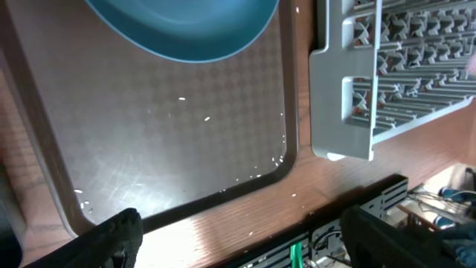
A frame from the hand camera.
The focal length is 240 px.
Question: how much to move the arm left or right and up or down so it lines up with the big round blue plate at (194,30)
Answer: Left by 0.049 meters, up by 0.058 meters

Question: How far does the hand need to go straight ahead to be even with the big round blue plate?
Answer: 0.216 meters

